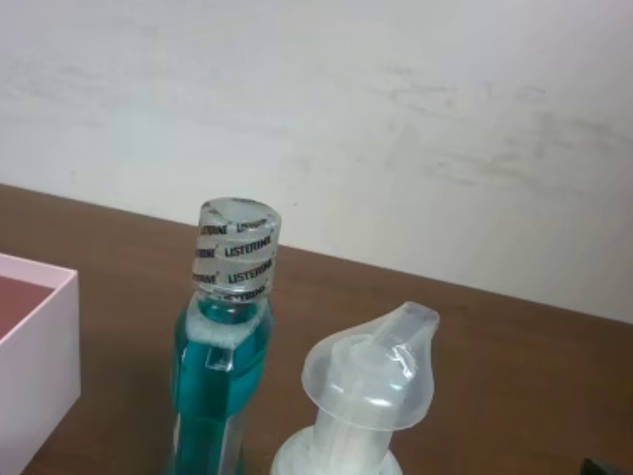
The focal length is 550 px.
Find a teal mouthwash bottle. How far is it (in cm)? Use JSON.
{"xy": [226, 319], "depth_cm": 21.0}
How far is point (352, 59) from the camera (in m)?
0.524
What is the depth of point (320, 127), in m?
0.559
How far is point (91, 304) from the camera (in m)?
0.459
